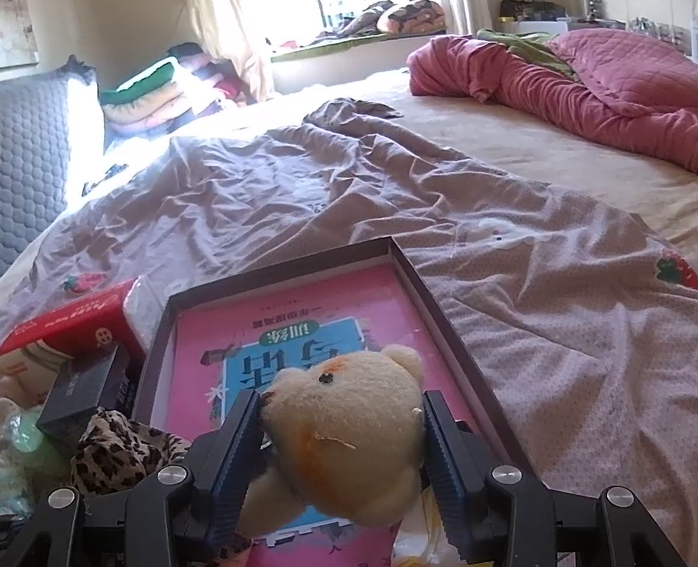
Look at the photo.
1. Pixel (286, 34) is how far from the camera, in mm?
About 2967 millimeters.
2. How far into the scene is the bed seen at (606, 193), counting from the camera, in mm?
About 428 millimeters.
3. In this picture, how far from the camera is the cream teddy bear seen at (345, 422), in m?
About 0.098 meters.
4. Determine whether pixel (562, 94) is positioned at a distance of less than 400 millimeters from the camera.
No.
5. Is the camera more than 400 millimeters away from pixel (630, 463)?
No.
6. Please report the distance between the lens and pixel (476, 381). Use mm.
About 221 millimeters.
